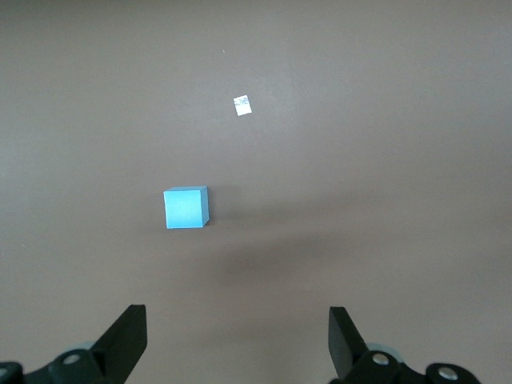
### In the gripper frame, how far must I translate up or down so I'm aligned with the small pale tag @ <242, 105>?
up by 18.2 cm

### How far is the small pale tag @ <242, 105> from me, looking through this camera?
approx. 52.4 cm

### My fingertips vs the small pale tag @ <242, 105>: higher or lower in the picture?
lower

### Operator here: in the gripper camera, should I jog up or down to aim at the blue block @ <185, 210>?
up

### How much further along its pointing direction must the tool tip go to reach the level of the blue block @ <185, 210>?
approx. 33.1 cm

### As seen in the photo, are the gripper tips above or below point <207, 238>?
below

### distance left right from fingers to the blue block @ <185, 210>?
left by 10.7 cm

